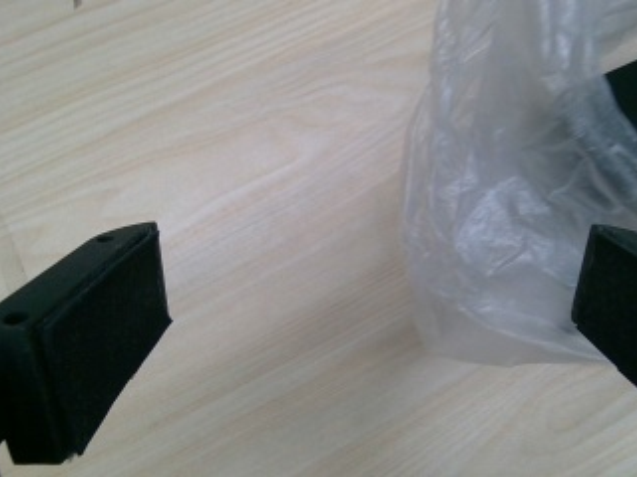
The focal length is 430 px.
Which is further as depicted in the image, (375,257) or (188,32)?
(188,32)

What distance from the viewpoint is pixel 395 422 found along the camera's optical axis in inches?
6.87

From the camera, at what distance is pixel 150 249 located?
0.09m

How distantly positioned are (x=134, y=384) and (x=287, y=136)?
13.2 centimetres

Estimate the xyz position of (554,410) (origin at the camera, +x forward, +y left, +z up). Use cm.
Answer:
(17.1, -9.7, -7.1)

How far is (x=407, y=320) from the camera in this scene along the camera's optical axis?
18.6 centimetres

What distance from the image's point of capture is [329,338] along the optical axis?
0.609 feet

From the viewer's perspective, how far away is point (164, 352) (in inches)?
7.43

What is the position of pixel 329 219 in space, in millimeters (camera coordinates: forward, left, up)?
(201, -5, 9)

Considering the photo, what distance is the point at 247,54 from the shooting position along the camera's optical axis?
0.23m

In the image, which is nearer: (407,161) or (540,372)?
(540,372)

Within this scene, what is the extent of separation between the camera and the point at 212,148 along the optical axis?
216mm

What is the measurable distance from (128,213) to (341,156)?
0.10 m

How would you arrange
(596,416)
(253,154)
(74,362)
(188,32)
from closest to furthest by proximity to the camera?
(74,362)
(596,416)
(253,154)
(188,32)

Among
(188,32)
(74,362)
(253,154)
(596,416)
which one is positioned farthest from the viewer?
(188,32)

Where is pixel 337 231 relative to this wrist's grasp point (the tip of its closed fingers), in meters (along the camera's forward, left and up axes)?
(0.086, 0.006, 0.011)

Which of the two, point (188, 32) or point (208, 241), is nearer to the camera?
point (208, 241)

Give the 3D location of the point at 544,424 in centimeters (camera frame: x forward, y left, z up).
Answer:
(17.0, -9.2, -7.6)

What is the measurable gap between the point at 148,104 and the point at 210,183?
0.06 m

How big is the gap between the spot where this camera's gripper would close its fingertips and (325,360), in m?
0.08

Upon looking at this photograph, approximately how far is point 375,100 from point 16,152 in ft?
0.60

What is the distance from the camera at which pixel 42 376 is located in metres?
0.06

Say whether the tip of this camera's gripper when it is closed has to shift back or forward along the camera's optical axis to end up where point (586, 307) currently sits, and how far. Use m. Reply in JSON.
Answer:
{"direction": "back", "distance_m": 0.024}

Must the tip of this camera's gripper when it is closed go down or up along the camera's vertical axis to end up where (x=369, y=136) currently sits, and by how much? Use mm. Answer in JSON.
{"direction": "up", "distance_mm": 58}

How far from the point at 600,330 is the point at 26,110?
26.8cm

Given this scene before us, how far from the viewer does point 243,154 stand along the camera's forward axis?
214 millimetres

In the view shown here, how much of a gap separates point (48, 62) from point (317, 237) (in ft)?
0.58
